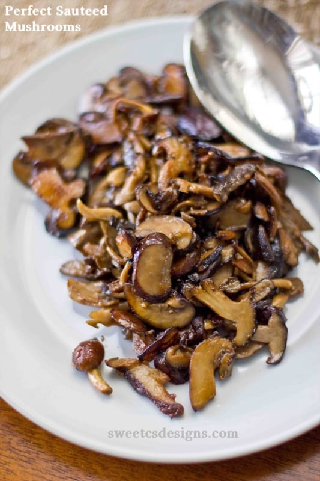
Tell me how wide the browned mushroom slice at (148, 383) is. (Unit: cm) About 1.4 centimeters.
Determine the physical width of the whole small mushroom at (91, 363). (Unit: cm) About 1.4 centimeters.
I'd like the real length of the browned mushroom slice at (148, 383), please. (Unit: cm) About 4.2 centimeters.
What's the physical length of the whole small mushroom at (91, 363)? (Unit: cm) About 2.7 centimeters.
